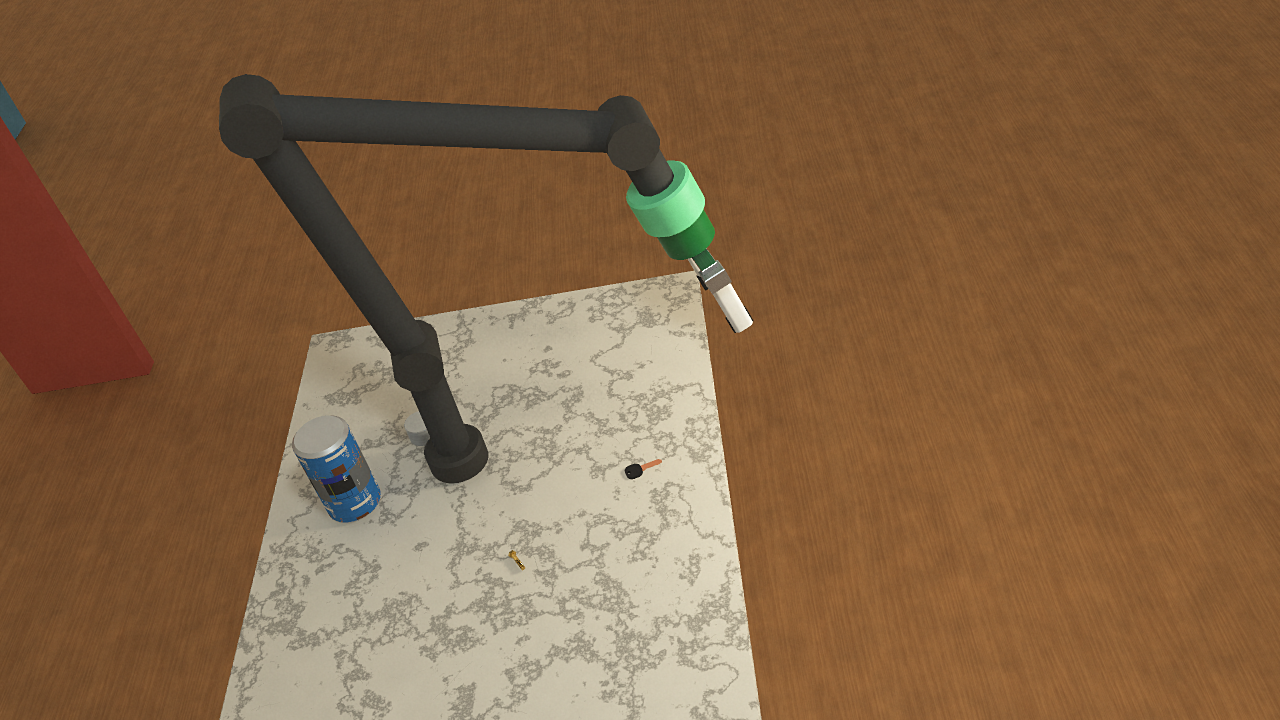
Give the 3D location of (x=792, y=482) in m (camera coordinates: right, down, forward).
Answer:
(0.300, 0.241, 2.282)

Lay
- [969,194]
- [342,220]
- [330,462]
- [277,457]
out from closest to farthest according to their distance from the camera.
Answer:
1. [342,220]
2. [330,462]
3. [277,457]
4. [969,194]

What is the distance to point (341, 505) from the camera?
4.403 ft

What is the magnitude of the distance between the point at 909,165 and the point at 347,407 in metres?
1.90

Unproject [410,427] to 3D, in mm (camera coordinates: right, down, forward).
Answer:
(-284, 83, 1434)

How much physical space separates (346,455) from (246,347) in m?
1.73

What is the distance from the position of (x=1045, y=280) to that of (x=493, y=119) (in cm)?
179.3

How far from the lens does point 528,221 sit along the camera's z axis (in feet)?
10.15

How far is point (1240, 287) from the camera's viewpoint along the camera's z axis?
245.9 centimetres

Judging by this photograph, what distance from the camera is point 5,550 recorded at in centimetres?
252.5

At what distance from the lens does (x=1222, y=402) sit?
2243 millimetres

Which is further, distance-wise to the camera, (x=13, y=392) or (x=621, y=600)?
(x=13, y=392)

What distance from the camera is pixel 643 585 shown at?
123.0 cm

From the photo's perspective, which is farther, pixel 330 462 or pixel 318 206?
pixel 330 462

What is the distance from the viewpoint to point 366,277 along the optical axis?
1.19 metres

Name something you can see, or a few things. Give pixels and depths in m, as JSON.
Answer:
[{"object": "key", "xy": [639, 469], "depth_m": 1.347}]

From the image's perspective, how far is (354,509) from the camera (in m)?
1.35

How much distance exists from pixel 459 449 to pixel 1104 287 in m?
1.71
